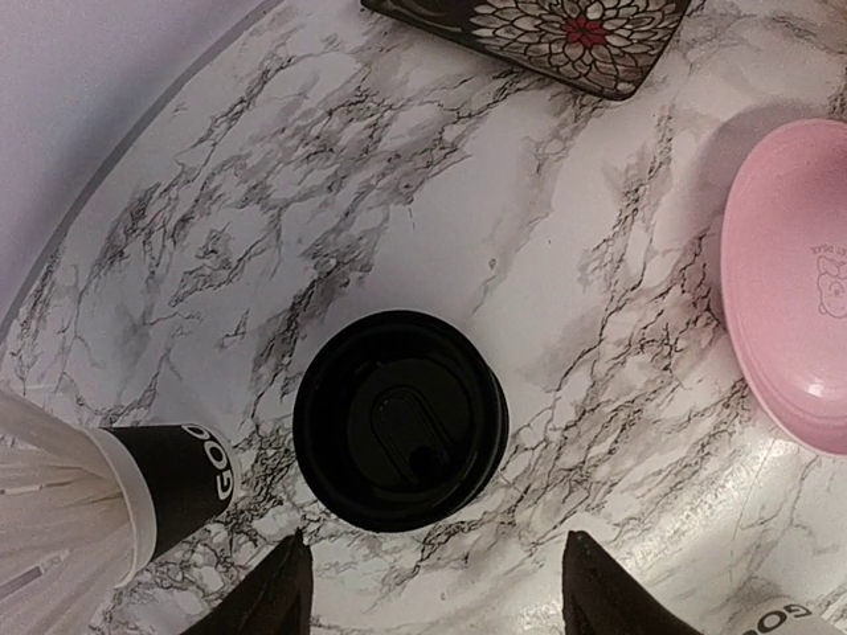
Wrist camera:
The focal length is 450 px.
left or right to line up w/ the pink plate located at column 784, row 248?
right
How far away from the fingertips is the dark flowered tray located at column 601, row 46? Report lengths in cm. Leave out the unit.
27.8
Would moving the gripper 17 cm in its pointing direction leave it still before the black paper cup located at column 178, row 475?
no
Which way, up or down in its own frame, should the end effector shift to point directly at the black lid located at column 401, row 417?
down
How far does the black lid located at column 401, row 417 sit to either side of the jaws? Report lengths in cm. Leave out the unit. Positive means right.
-1.4
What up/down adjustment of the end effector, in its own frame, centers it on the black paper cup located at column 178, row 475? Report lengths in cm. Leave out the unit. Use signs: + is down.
7.2
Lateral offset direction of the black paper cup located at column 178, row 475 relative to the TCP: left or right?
left
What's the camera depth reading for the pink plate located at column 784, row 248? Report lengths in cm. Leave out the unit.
20.0
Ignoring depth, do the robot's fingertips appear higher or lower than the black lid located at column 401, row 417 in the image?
lower
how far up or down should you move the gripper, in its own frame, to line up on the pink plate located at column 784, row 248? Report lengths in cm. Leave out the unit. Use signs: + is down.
-4.5
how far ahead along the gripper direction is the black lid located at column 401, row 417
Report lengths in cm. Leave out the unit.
9.6
